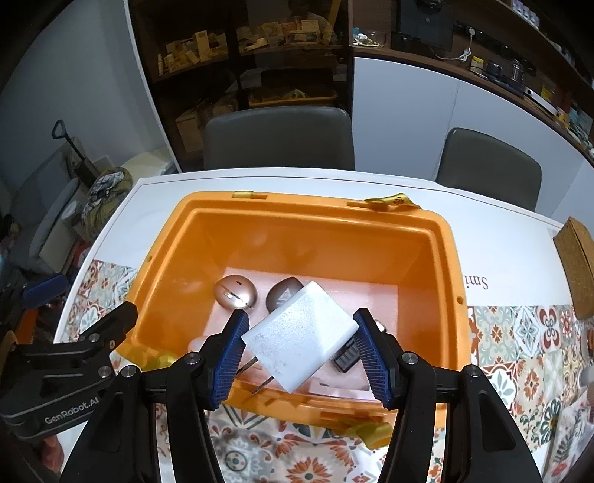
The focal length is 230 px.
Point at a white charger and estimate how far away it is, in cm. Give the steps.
Location: (304, 333)
Endpoints: (277, 308), (325, 362)
Span in the image = √((325 − 277)² + (362 − 308)²) = 72 px
Physical span ≈ 3.4 cm
Distance from the camera = focal length × physical span / span in the image = 230 × 3.4 / 72 = 10.9 cm
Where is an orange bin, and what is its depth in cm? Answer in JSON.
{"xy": [390, 260], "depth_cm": 25.4}
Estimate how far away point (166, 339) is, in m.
0.204
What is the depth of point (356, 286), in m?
0.306
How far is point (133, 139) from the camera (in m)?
1.157
